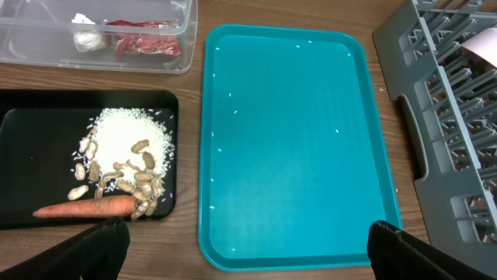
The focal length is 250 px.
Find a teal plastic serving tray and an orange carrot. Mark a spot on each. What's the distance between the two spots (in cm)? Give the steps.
Teal plastic serving tray: pixel (297, 190), depth ~ 38.8 cm
Orange carrot: pixel (116, 205), depth ~ 32.2 cm
Gap in the image plane ~ 24.5 cm
Depth gap = 38.8 - 32.2 = 6.6 cm
Distance = sqrt(gap in the image plane**2 + depth gap**2) = sqrt(24.5**2 + 6.6**2) = 25.4 cm
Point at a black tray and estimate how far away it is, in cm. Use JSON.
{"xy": [45, 115], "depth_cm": 37.4}
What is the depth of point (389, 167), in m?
0.407
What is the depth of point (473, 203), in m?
0.334
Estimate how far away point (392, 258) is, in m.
0.080
